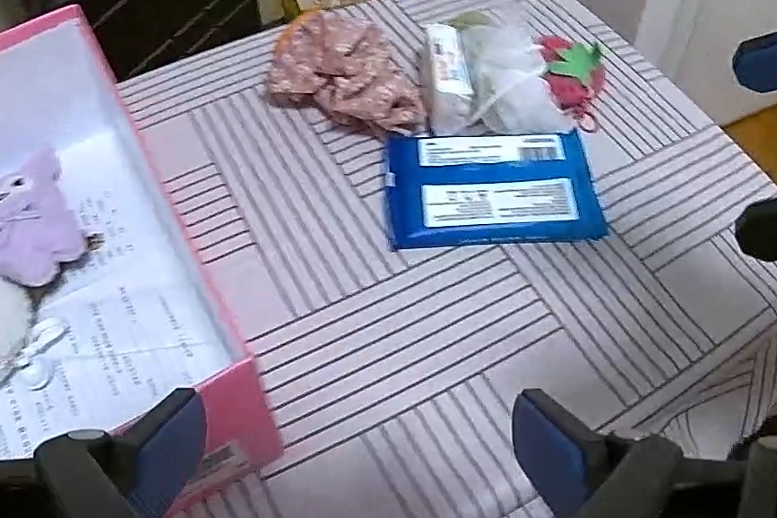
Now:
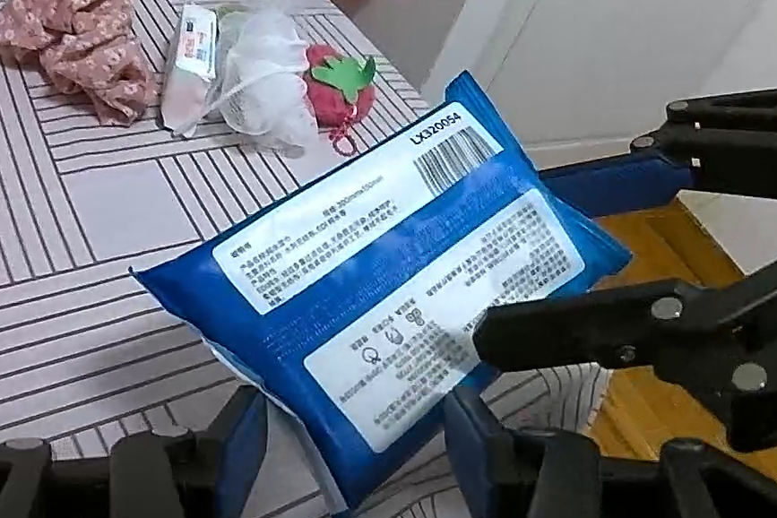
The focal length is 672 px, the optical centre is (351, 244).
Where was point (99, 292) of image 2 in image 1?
[419, 290]
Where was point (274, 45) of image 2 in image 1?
[517, 55]
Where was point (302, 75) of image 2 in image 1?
[543, 76]
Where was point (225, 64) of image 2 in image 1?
[477, 78]
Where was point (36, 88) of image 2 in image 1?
[318, 123]
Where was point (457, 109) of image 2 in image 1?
moved
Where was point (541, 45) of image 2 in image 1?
out of view
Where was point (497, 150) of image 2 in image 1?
moved
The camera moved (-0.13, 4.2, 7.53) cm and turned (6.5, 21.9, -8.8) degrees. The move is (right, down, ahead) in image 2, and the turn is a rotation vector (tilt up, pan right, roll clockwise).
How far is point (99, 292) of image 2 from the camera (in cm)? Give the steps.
In image 1: (419, 290)
Lens distortion: too large to triangulate
Depth by eye ≈ 27.9 cm
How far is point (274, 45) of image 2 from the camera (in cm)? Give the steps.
In image 1: (517, 55)
Lens distortion: too large to triangulate
Depth by eye ≈ 35.4 cm
